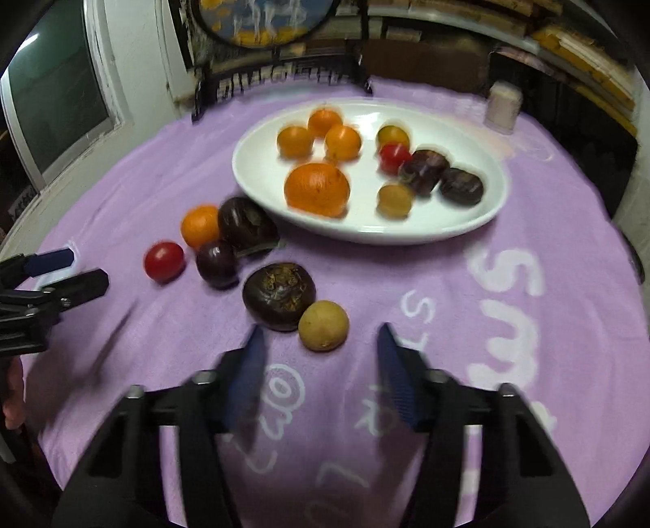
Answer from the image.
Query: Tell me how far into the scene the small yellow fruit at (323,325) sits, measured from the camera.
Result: around 11.7 centimeters
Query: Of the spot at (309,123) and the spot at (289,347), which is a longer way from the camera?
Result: the spot at (309,123)
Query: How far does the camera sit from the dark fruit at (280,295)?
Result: around 12.8 centimeters
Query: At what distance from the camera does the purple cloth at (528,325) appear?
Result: around 11.8 centimeters
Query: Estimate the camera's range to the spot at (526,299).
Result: around 13.0 centimeters
